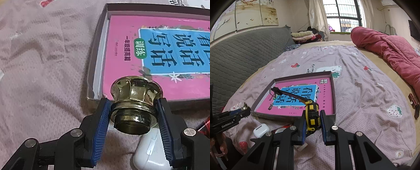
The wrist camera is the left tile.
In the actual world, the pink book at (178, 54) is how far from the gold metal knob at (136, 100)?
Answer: Close to 17.4 cm.
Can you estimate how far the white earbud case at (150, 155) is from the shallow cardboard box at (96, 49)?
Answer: The distance is about 16.3 cm.
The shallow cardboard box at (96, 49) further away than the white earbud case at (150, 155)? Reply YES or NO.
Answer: YES
